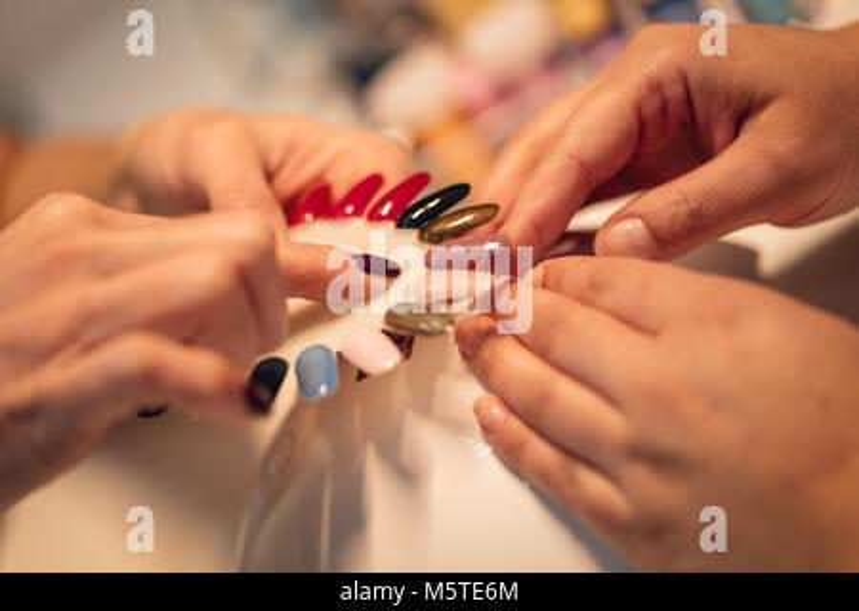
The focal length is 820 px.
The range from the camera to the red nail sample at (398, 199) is 10.8 inches.
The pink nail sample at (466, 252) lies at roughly 9.8 inches from the camera.
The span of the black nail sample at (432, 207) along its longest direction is 1.0 inches.
